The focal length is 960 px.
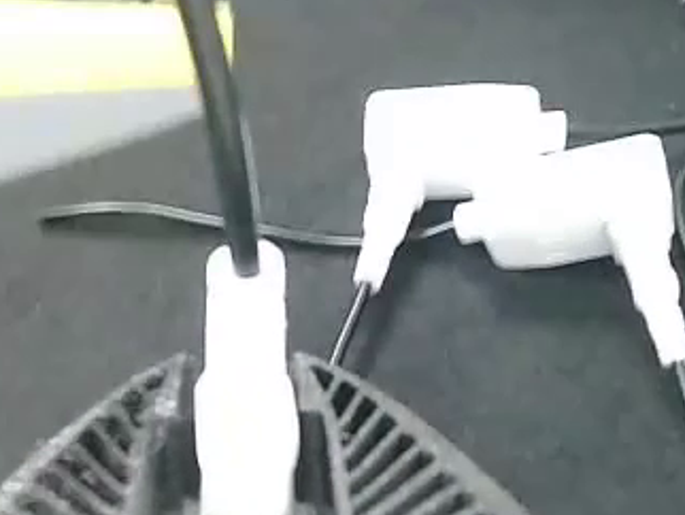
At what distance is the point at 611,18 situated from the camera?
328mm

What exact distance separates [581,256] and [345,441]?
0.536 feet

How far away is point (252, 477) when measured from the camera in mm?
118

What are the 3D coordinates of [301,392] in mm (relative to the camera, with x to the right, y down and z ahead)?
(-5, 18, 126)

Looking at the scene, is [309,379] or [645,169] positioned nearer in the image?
[309,379]

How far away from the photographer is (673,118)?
29.9 cm

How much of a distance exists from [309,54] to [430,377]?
0.134 m

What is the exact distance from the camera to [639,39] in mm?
320

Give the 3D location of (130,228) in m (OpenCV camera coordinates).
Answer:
(-0.066, -0.009, 0.300)

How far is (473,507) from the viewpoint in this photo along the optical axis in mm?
101

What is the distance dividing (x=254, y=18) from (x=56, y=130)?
0.235 metres

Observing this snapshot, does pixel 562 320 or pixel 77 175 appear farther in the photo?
pixel 77 175

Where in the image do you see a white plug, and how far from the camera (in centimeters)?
[245, 467], 11.8 centimeters

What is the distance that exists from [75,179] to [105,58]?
19.8 centimetres

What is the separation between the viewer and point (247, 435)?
0.387 ft

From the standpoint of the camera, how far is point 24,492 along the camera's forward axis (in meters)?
0.098

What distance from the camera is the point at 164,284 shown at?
28.6cm
